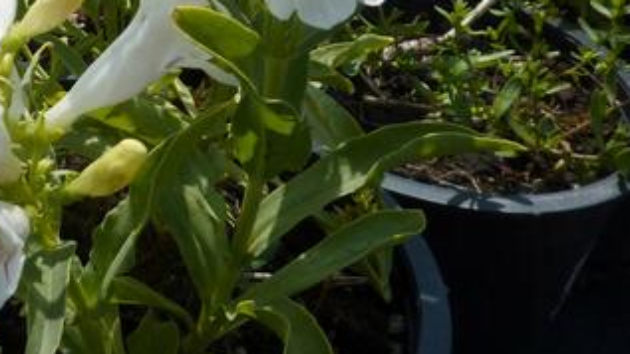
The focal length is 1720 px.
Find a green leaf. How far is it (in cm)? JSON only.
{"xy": [338, 253], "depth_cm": 31.7}
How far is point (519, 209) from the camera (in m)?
0.429
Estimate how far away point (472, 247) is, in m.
0.443
